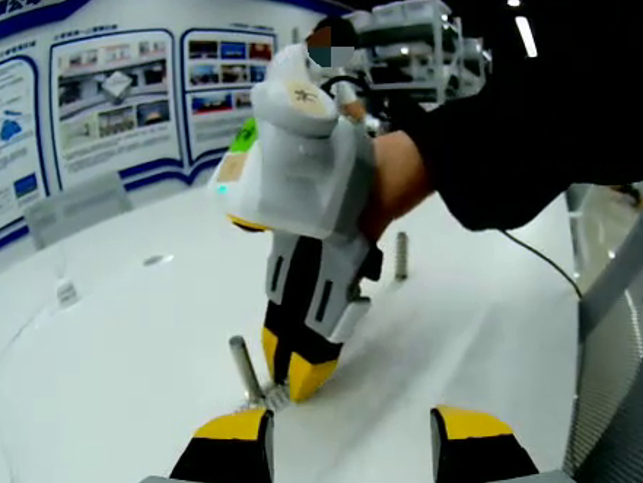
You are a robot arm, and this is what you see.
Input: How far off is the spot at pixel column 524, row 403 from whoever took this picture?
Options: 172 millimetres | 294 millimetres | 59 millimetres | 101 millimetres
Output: 172 millimetres
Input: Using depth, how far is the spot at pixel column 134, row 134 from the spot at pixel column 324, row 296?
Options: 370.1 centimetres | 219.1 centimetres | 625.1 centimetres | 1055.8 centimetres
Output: 219.1 centimetres
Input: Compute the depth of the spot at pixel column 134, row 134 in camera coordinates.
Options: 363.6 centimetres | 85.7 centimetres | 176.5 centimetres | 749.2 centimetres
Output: 176.5 centimetres
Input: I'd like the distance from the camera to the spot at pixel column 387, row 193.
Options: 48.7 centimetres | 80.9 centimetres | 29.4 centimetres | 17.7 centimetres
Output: 17.7 centimetres
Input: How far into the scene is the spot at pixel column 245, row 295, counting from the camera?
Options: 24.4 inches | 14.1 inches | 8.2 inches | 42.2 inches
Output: 14.1 inches
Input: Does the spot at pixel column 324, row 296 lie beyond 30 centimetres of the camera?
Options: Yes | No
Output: No
